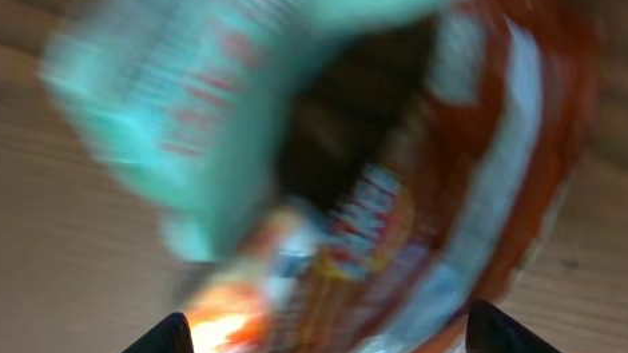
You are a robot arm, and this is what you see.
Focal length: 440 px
Depth estimate for the surface at (509,64), please.
(A) 4.0 in
(B) 2.7 in

A

Can you estimate how far the surface at (22,151) is from the surface at (368,36)?
(A) 4.9 in
(B) 9.5 in

A

Report the depth value at the surface at (88,333).
(A) 2.9 in
(B) 1.4 in
(C) 6.1 in

C

